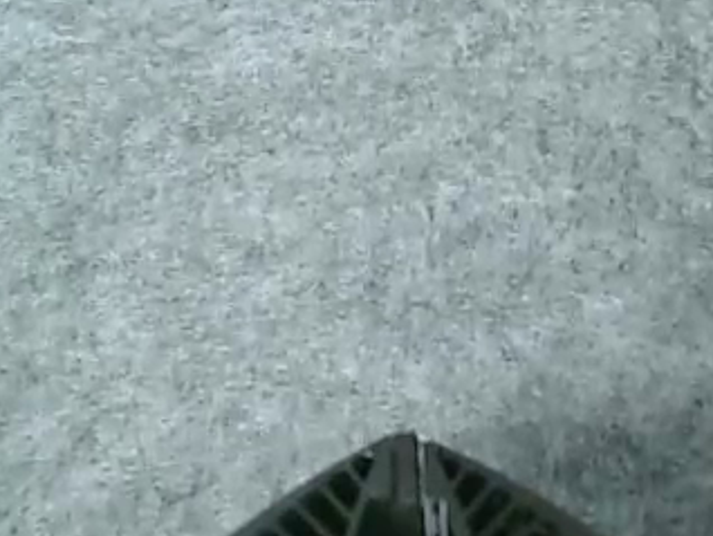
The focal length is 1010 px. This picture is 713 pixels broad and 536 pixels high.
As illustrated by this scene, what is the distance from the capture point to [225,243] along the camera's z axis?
0.686 ft

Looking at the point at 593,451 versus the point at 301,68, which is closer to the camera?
the point at 593,451

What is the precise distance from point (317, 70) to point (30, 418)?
0.093 meters

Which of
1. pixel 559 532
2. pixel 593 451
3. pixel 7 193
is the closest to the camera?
pixel 559 532

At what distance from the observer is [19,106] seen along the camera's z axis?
0.770 ft

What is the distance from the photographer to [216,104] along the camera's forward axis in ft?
0.743

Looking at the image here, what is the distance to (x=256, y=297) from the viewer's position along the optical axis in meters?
0.202

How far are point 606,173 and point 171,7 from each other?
0.357ft

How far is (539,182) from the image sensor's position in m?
0.203

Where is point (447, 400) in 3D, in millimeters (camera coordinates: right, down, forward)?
(17, 24, 185)

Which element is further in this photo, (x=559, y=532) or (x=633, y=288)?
(x=633, y=288)

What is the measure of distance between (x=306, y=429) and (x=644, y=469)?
0.062 metres

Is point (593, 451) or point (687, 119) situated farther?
point (687, 119)

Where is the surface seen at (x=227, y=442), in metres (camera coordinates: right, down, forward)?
(-0.023, 0.032, 0.189)

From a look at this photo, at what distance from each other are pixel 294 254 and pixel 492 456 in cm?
5.8

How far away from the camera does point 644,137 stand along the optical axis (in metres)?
0.203

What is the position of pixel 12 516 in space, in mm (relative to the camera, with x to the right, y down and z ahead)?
(-61, 45, 190)

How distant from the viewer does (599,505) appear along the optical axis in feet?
0.560

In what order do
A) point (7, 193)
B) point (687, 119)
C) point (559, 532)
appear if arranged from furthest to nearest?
point (7, 193) → point (687, 119) → point (559, 532)

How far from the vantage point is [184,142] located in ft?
0.731

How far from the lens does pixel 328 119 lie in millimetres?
219

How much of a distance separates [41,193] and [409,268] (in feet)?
0.264

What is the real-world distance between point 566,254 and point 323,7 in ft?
0.277
